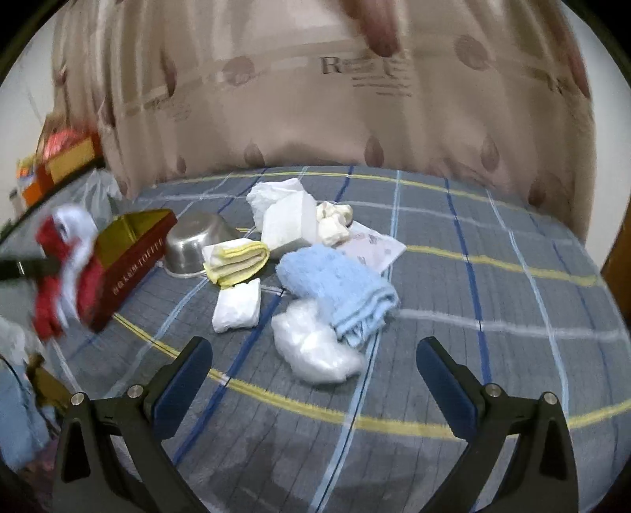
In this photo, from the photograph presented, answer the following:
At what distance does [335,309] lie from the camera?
7.52 inches

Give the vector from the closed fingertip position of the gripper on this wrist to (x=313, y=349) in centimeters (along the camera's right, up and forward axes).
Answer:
(-0.2, -1.9, 3.1)

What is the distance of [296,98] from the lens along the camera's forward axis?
427 millimetres

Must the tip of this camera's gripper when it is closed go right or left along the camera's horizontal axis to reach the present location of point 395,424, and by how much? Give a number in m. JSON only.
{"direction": "right", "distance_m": 0.055}

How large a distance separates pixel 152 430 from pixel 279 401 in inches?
4.83

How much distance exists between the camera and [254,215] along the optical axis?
0.34 metres

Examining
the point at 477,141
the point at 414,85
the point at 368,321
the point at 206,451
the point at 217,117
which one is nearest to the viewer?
the point at 206,451

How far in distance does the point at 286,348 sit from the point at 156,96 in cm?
80.2

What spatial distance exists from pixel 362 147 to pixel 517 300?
0.42 meters

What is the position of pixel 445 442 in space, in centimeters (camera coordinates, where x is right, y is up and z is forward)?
(9.1, -12.0, 11.7)

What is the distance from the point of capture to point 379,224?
0.34m

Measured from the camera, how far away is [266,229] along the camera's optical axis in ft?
0.97

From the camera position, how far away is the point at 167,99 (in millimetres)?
469

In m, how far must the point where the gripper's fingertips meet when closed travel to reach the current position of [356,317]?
0.07

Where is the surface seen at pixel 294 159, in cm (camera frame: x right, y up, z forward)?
(-4.6, 25.2, 52.0)

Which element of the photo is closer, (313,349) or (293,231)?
(313,349)

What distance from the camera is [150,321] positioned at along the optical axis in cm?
22.9

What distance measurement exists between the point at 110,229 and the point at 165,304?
28.2 cm

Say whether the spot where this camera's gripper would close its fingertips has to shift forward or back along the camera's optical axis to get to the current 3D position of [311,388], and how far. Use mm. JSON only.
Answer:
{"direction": "forward", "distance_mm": 38}

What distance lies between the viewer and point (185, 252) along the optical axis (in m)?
0.28

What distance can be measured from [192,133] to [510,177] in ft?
2.62

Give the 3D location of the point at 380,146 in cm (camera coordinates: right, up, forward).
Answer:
(13.9, 25.6, 45.3)

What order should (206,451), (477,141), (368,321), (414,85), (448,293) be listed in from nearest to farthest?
1. (206,451)
2. (368,321)
3. (448,293)
4. (414,85)
5. (477,141)

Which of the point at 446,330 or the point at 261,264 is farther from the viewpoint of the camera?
the point at 261,264

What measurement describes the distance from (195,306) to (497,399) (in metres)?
0.27

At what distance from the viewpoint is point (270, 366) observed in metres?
0.18

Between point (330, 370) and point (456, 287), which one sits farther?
point (456, 287)
